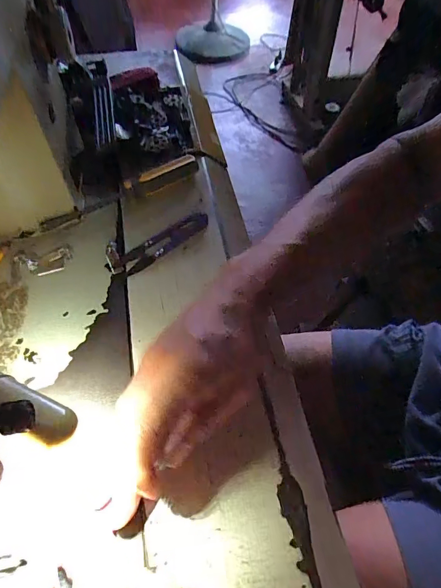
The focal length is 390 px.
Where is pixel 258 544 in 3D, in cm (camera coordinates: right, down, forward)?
(2.3, 14.9, 23.4)

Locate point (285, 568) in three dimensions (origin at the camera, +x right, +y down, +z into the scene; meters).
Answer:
(0.038, 0.159, 0.228)

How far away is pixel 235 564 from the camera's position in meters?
0.228

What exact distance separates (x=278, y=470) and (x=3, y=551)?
169 millimetres

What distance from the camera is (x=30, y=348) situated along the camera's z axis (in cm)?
30.7

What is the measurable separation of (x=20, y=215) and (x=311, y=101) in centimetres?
198.8

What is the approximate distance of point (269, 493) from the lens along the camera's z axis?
0.822ft

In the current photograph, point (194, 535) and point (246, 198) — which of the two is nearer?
point (194, 535)

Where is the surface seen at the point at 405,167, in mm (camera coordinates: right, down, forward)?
(159, -109, 340)

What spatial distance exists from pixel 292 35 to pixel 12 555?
7.582 ft

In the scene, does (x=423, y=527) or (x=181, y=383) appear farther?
(x=423, y=527)

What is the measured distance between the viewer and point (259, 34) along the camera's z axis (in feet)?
8.164

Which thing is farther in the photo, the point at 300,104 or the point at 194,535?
the point at 300,104

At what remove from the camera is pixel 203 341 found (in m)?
0.231

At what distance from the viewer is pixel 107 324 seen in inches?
12.70

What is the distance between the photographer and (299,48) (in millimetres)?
1978

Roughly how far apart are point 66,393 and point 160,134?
1.023ft

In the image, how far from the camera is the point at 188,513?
24.3cm

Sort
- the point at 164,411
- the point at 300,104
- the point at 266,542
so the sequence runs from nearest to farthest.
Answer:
1. the point at 164,411
2. the point at 266,542
3. the point at 300,104

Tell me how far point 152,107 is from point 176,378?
39.9 centimetres

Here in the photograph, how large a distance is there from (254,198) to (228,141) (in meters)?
0.413

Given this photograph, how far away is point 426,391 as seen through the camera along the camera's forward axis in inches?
17.51

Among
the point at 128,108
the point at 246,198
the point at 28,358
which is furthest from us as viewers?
the point at 246,198
